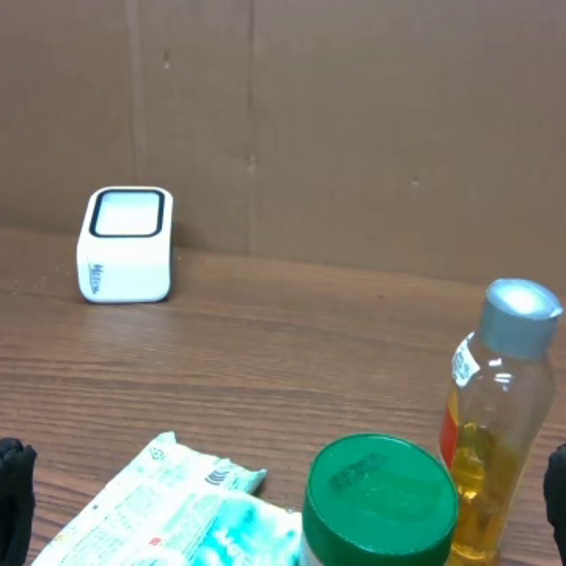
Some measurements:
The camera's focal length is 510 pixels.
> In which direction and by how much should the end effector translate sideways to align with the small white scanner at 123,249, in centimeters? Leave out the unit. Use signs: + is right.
-17.8
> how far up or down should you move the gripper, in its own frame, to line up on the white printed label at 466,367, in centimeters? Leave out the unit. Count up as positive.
-5.9
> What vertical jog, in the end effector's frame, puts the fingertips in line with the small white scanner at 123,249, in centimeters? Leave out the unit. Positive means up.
-10.8
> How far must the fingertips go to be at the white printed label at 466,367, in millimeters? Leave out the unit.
153
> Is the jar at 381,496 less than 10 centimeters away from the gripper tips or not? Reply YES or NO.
NO
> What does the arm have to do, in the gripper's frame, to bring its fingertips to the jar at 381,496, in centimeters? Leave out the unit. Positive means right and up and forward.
(3.2, -9.6, 8.2)
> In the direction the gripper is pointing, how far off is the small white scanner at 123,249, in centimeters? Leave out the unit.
39.5
